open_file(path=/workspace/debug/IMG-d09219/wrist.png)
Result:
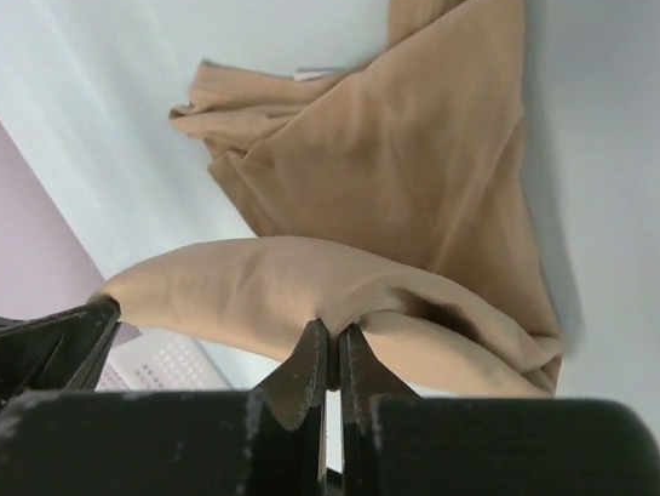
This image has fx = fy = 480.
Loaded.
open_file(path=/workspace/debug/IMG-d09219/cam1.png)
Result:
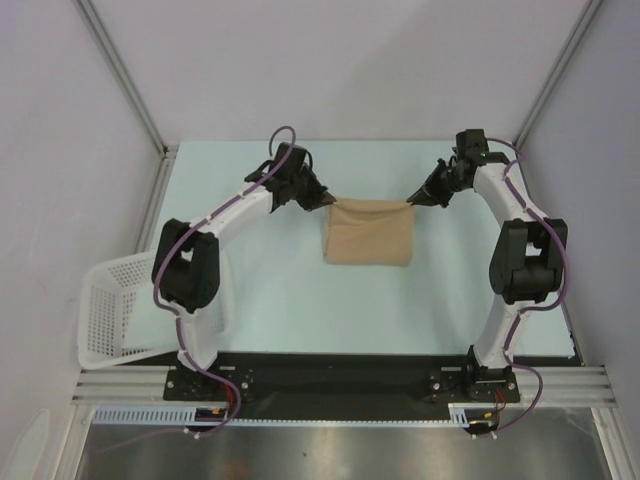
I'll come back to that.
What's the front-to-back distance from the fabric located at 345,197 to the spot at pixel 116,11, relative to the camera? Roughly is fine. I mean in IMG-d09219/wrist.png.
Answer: 8 centimetres
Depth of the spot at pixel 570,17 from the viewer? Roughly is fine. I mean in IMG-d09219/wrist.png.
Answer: 19 centimetres
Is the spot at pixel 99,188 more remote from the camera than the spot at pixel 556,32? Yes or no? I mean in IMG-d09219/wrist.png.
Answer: Yes
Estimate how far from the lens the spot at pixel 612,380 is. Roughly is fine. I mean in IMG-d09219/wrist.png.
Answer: 27 centimetres
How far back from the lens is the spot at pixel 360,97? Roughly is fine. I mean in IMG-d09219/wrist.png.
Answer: 24 centimetres
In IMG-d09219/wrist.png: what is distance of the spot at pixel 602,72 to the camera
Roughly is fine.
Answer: 19 centimetres
